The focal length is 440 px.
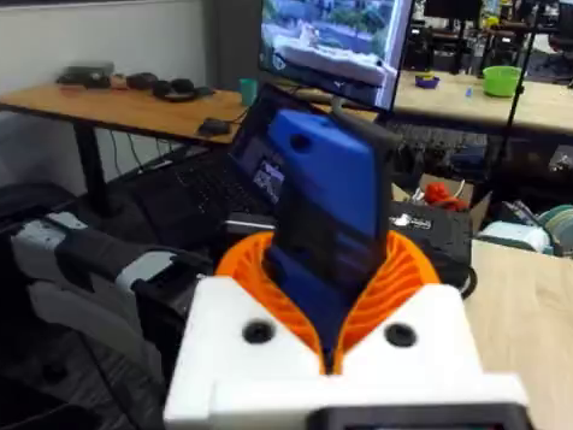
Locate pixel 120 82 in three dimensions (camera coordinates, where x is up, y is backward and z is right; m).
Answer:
(0.614, -2.083, -0.763)

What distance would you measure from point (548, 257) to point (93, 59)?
2375 mm

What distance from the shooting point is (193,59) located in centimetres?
312.3

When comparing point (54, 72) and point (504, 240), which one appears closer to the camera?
point (504, 240)

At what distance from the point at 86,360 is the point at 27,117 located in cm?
121.0

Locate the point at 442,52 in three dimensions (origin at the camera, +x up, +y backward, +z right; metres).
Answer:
(1.667, -4.391, 1.596)

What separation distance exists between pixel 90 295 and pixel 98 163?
2.199 metres

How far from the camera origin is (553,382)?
1.778 feet

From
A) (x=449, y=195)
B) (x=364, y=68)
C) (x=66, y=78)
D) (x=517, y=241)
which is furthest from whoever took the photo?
(x=66, y=78)

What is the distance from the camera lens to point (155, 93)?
6.335ft

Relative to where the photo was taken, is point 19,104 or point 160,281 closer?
point 160,281

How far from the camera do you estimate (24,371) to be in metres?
1.589

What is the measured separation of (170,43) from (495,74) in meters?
1.991

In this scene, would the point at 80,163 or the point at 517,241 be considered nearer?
the point at 517,241

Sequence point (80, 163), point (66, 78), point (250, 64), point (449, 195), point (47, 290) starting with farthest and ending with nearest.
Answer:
point (250, 64), point (80, 163), point (66, 78), point (449, 195), point (47, 290)

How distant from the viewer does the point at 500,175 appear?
2112 millimetres

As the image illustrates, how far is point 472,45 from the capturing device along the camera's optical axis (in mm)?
4652

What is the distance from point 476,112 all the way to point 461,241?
1.400 metres

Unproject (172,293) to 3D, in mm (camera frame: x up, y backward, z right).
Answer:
(-67, -387, -97)

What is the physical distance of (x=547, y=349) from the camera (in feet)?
1.929

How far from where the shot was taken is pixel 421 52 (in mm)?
2629

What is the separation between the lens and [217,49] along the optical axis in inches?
129.16

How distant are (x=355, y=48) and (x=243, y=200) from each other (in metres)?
0.745
